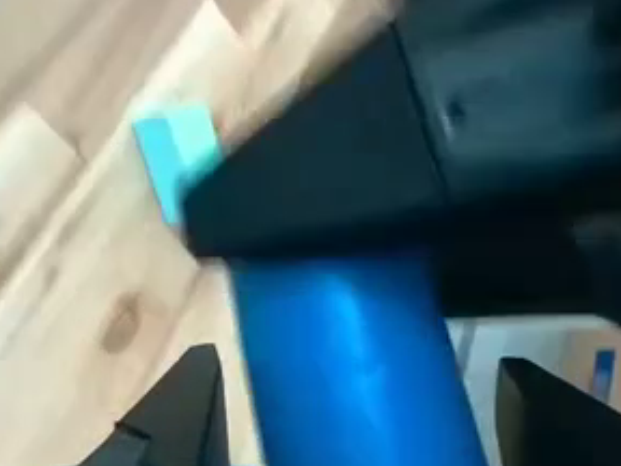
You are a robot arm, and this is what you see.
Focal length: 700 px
[request] Is point x=22, y=272 at less than 0.2 m from the camera? Return a boolean.
[reply] false
[request] Please estimate how far point x=251, y=139 lies from point x=240, y=44.
[reply] 0.394 m
[request] So how far away from us is point x=389, y=175 in this picture?
[reply] 0.085 m
[request] From this vantage point, how far off is point x=520, y=376?
[reply] 0.094 m
[request] Check which of point x=240, y=44 and point x=438, y=326 is farther from the camera.
[reply] point x=240, y=44
[request] Between point x=154, y=149 and point x=251, y=139, which is nearer the lens?
[reply] point x=251, y=139
[request] Between point x=438, y=326 and point x=520, y=376, what's the distance?
[reply] 0.013 m
[request] Q: distance between point x=154, y=149 and point x=22, y=272?
[reply] 0.098 m
